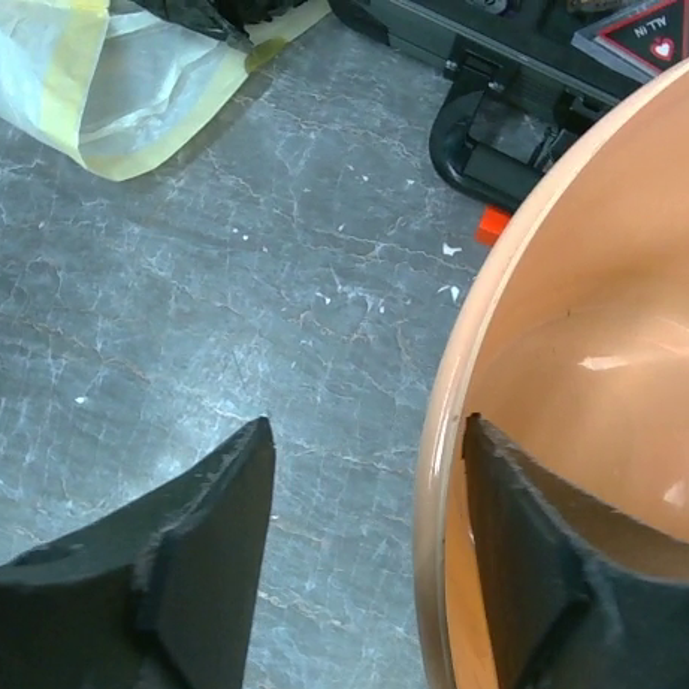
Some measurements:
How far is the bag located at 106,81 in front of your fingers, counting only the direction they point (millimeters)?
Around 281 mm
How far apart sideways are the gripper tips and the bag located at 106,81, and in what direction (millimeters)?
155 mm left
